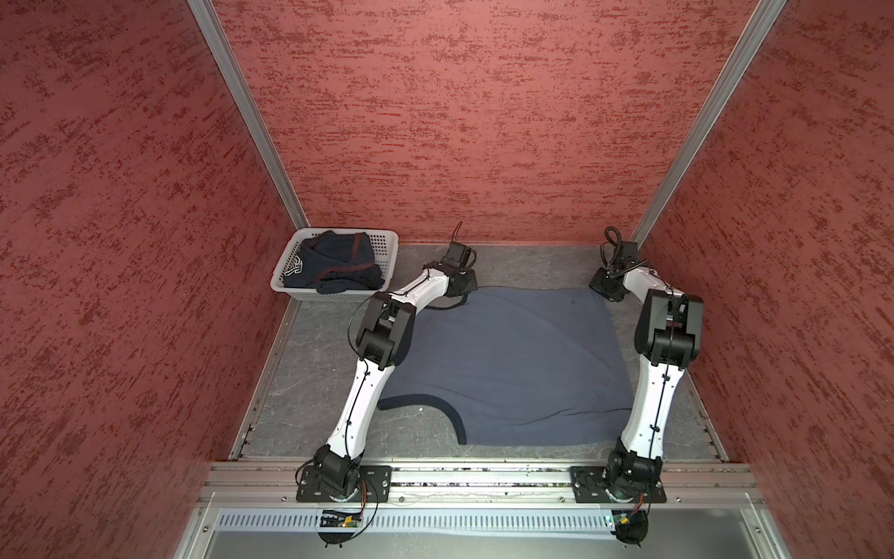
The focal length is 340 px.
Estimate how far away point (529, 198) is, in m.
1.115
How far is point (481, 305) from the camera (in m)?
1.051
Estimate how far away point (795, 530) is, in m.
0.675
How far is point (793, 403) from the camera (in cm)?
68.1
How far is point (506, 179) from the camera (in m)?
1.053
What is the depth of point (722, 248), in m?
0.867
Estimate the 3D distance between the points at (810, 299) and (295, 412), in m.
1.150
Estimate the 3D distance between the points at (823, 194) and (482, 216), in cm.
80.8
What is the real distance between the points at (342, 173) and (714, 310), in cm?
112.4
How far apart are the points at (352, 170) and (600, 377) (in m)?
0.944
